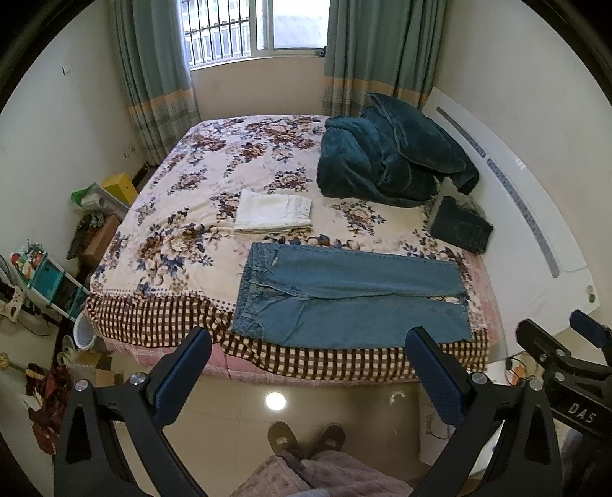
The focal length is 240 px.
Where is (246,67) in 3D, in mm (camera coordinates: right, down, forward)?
(-480, -1488, 1363)

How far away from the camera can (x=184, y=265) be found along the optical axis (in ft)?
2.555

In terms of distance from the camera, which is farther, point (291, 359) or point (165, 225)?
point (165, 225)

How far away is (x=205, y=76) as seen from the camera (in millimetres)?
1396

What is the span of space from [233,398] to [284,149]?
1.315 metres

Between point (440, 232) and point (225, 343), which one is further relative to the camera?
point (440, 232)

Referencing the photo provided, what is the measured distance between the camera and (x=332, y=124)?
124.4 centimetres

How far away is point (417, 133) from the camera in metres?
0.878

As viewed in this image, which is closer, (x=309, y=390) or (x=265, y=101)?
(x=309, y=390)

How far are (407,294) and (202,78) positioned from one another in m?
2.141

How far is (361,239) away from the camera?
0.879 m

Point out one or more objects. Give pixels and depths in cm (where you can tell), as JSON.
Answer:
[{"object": "floral bedspread", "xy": [184, 214], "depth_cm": 93.3}, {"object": "white headboard", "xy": [536, 214]}]

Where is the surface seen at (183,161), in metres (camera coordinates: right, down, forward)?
(-0.761, -0.580, 1.224)

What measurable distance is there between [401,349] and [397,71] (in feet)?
5.943

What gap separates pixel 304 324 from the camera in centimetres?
66.1

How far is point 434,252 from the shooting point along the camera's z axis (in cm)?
86.0

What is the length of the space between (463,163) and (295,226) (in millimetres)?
854

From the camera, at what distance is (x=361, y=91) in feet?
4.759
